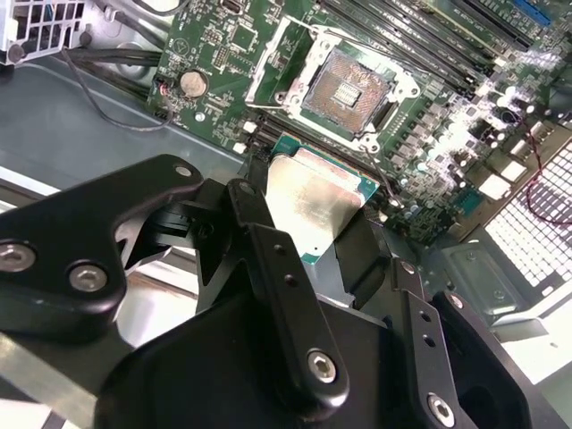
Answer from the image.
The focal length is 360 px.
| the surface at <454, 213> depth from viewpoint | 34.5 cm |
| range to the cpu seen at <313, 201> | 15.1 cm |
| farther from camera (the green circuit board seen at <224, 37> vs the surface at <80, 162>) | the green circuit board seen at <224, 37> |
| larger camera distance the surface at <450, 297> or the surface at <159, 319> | the surface at <159, 319> |
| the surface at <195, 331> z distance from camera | 6.9 cm |
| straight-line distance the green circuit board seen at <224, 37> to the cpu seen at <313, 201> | 18.2 cm |
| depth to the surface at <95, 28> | 27.7 cm |
